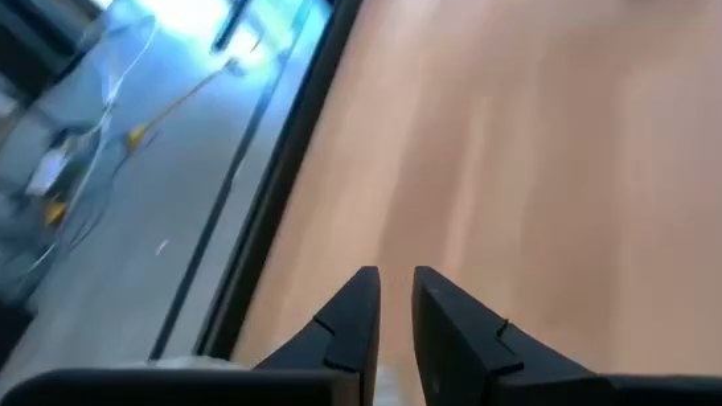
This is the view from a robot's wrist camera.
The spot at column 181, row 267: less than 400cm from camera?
Yes
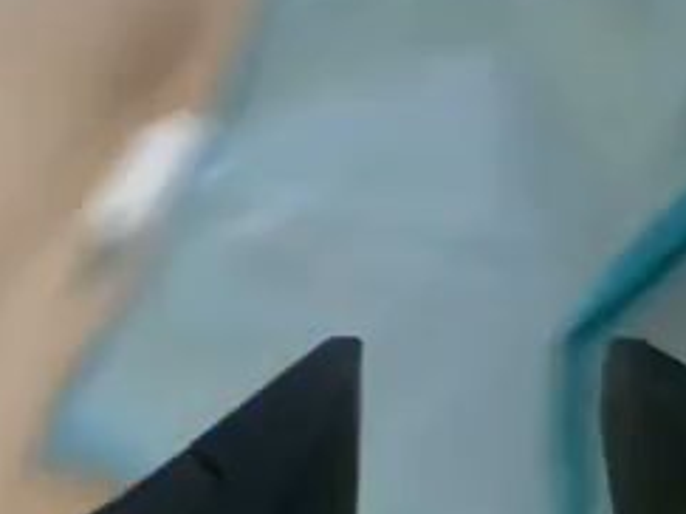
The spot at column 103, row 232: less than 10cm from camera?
No
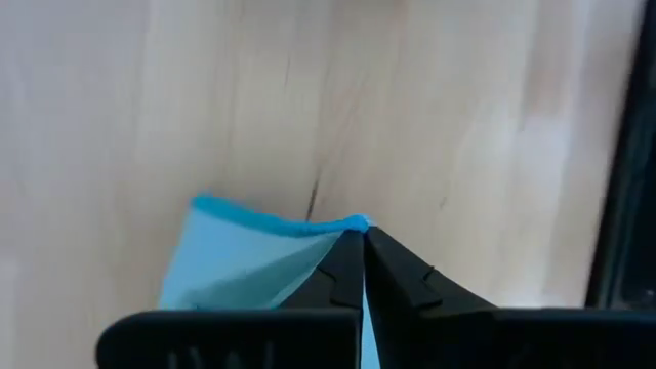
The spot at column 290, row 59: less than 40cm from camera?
Yes
